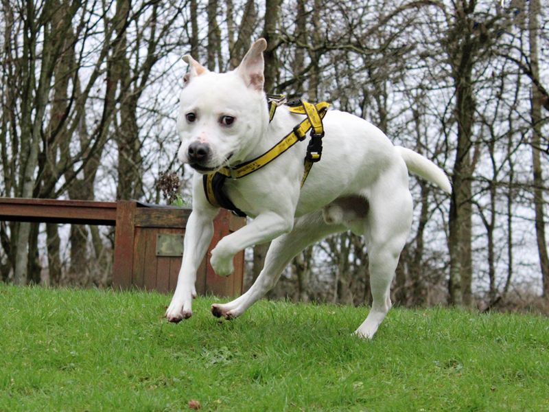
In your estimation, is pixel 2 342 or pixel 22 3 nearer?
pixel 2 342

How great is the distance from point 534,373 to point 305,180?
1.83 metres

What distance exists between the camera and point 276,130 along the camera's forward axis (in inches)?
183

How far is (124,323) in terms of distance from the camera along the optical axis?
521 cm

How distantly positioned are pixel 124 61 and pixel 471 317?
895cm

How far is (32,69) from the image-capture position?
37.8ft

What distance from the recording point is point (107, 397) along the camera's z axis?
3727 mm

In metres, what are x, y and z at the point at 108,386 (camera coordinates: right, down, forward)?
(-0.90, 0.97, 3.97)

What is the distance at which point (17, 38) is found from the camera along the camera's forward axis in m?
12.3

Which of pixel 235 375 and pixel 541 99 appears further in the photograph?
pixel 541 99

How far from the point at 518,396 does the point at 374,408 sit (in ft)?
2.74

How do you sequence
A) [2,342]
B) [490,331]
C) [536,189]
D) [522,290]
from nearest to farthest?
1. [2,342]
2. [490,331]
3. [536,189]
4. [522,290]

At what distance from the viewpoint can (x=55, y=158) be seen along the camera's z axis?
14.7 meters

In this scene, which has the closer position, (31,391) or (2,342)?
(31,391)

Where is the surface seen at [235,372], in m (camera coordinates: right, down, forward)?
(-0.23, 0.97, 4.29)

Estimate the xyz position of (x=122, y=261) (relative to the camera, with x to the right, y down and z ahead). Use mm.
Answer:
(-1655, 601, 8031)

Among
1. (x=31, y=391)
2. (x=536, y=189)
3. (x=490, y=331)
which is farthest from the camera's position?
(x=536, y=189)

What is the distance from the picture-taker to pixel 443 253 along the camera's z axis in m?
16.5

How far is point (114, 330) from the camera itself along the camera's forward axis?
4934 millimetres

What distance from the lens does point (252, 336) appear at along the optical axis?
15.8ft

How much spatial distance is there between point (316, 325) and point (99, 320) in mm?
1549

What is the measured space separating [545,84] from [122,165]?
27.9ft

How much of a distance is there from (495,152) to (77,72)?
27.6ft
